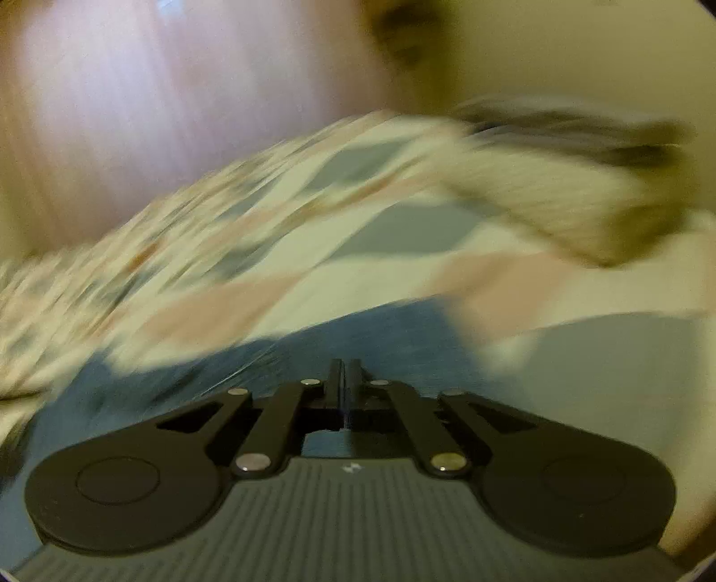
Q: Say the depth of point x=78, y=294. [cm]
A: Looks like 62.2 cm.
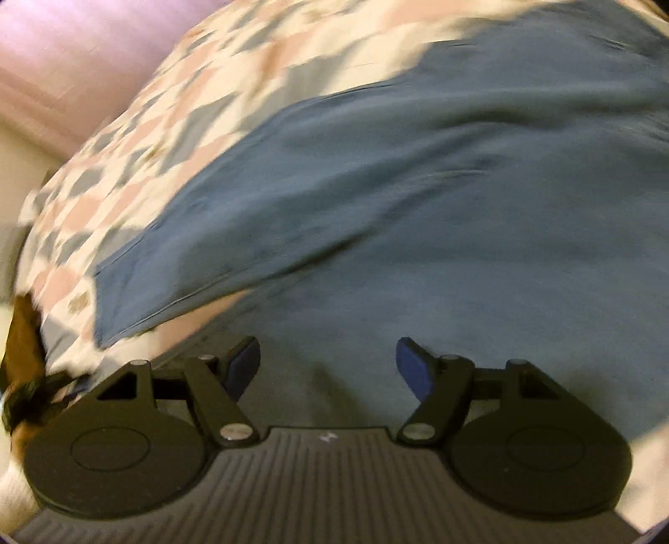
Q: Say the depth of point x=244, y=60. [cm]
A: Looks like 46.0 cm.
